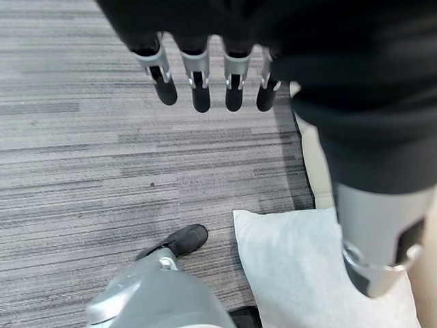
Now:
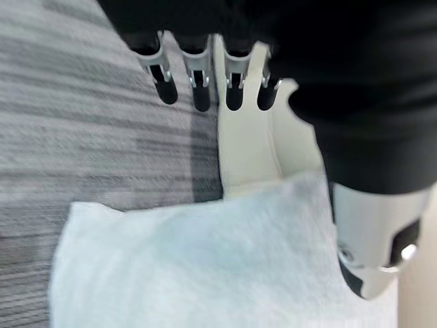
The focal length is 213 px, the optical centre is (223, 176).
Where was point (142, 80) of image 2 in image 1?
[249, 133]
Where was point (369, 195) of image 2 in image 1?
on the gripper
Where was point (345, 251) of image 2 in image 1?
on the gripper
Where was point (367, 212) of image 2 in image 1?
on the gripper
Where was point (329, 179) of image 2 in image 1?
on the gripper
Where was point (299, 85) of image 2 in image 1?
on the gripper
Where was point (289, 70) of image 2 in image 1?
on the gripper
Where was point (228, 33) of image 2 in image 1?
on the gripper
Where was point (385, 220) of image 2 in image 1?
on the gripper
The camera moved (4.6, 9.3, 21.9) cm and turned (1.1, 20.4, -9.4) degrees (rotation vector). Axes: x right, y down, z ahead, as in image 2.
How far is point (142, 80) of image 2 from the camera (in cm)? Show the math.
Match in image 1: (249, 133)
Lens distortion: small
With the camera's turn undone = (249, 133) rotated by (-1.1, -20.4, 9.4) degrees = (179, 135)
Parallax in y = 135 - 80 = 55 px
Pixels from centre = 135 - 176 = -41 px
Depth = (focal length · move down - pixels from centre · move ahead) / parallax = (213 · 9.3 - (-41) · 21.9) / 55 = (1980.9 - (-897.9)) / 55 = 2878.8 / 55 = 52.3 cm
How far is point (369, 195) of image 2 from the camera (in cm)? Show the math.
Match in image 1: it moves with the camera, so can't triangulate
Depth ≈ 7.6 cm
